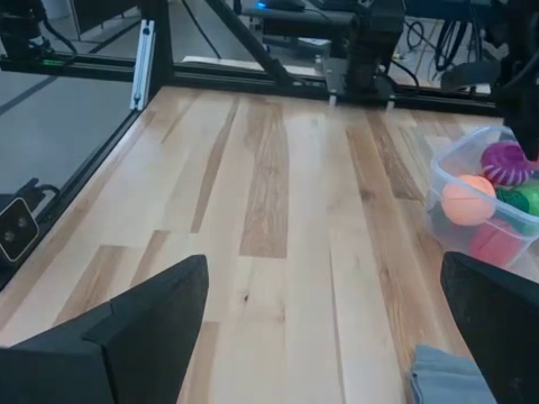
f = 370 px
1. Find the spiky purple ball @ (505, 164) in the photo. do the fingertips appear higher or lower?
In the photo, the fingertips appear lower than the spiky purple ball @ (505, 164).
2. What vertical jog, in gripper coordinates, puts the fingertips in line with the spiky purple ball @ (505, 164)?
Move the gripper 0.045 m down.
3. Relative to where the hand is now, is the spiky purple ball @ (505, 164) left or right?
Should be right.
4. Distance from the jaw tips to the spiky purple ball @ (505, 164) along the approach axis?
Looks like 0.298 m.
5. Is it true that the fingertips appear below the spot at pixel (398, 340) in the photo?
No.
